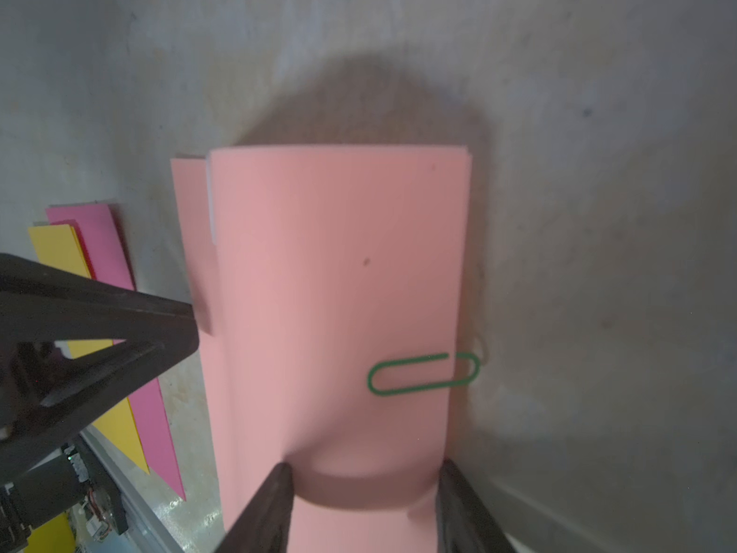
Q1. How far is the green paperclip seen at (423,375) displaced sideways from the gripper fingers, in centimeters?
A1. right by 1.3 cm

